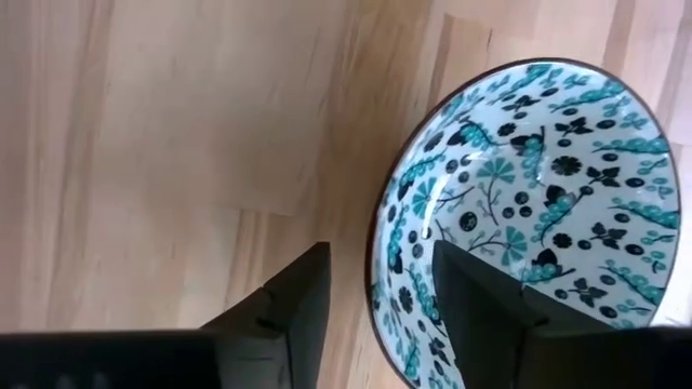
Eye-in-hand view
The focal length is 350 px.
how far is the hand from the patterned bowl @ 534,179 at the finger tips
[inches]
around 3.4 inches
